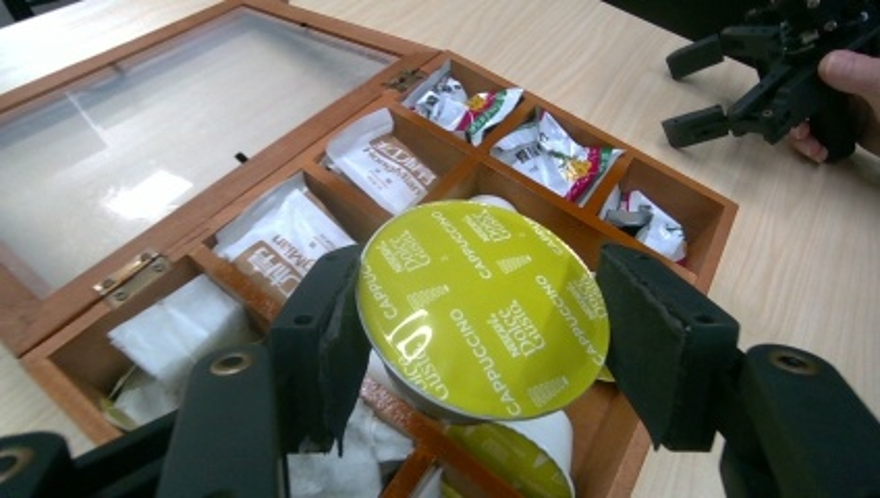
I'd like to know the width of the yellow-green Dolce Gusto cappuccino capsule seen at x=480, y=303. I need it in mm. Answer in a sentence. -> That'd be about 50 millimetres.
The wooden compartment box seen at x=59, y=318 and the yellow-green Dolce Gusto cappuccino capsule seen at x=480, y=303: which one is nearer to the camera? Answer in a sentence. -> The yellow-green Dolce Gusto cappuccino capsule is closer to the camera.
